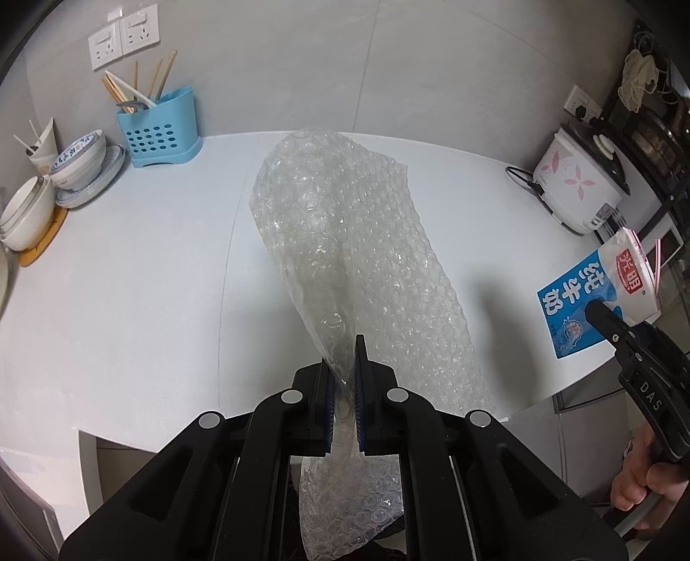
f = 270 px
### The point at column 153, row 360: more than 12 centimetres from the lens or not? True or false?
True.

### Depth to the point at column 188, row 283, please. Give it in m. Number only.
0.276

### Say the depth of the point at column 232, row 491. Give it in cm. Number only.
4.0

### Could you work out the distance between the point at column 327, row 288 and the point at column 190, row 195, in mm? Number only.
347

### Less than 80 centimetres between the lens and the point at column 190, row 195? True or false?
True.

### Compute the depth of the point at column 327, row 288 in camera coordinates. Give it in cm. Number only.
13.0

